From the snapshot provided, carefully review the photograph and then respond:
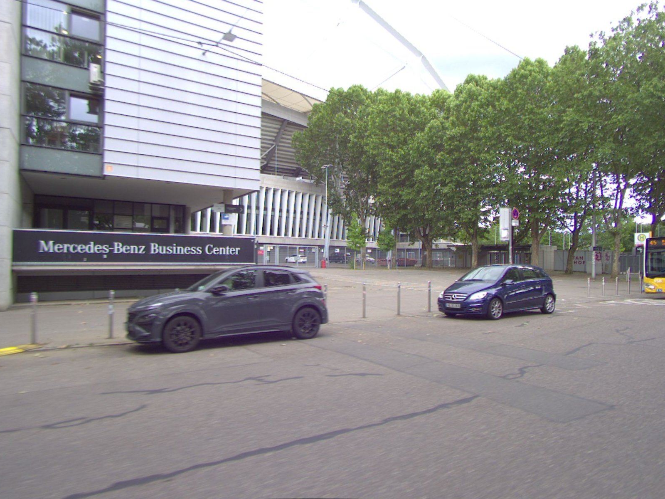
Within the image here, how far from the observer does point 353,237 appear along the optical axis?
48015 millimetres

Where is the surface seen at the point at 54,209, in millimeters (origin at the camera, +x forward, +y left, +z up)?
(18954, 13206, 1837)

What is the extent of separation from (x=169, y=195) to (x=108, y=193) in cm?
279

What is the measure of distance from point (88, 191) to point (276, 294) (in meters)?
14.7

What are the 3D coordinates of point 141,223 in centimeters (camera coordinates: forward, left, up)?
(2292, 1089, 139)

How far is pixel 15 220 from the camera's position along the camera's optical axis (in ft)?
44.5

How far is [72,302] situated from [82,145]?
5500mm

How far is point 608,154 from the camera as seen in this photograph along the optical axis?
31.7 m

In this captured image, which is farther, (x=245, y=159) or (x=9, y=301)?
(x=245, y=159)

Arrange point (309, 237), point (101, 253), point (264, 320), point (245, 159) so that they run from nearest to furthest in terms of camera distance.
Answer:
point (264, 320) < point (101, 253) < point (245, 159) < point (309, 237)

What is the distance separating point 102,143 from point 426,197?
3739cm

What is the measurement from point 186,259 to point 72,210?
27.9ft

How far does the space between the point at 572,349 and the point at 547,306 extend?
7191 mm

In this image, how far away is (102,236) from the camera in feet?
44.8

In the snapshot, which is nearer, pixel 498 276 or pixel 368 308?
pixel 498 276

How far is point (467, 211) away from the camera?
143ft

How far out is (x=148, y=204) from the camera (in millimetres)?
23257

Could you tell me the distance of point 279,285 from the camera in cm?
855

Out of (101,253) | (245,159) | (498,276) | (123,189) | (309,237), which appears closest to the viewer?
(498,276)

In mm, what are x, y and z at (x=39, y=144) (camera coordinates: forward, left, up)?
(13656, 10041, 3466)

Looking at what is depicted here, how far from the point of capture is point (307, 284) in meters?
8.93

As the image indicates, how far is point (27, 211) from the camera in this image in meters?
17.5

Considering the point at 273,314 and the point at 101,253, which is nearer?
the point at 273,314
